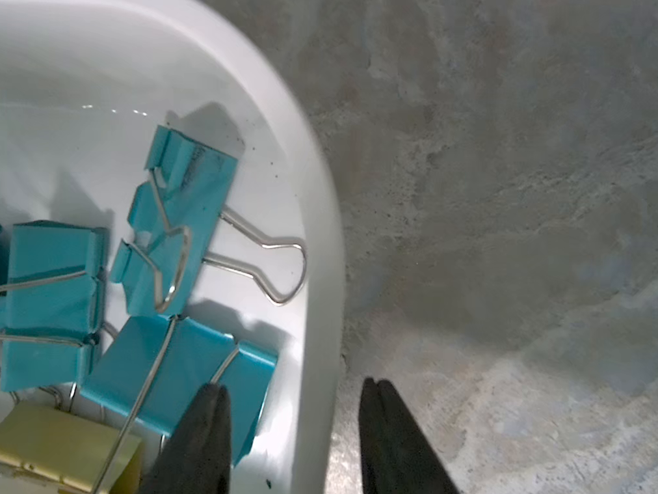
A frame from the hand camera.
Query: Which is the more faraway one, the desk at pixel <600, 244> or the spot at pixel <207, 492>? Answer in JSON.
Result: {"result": "desk at pixel <600, 244>"}
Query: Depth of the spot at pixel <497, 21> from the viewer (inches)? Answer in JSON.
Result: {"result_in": 5.2}
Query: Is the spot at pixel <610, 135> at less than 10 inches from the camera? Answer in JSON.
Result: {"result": true}
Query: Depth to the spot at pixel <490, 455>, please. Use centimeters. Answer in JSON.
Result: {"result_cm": 13.9}
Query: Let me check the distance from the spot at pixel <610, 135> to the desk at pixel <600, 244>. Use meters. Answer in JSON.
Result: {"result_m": 0.028}
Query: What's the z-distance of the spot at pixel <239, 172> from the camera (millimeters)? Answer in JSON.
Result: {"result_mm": 153}
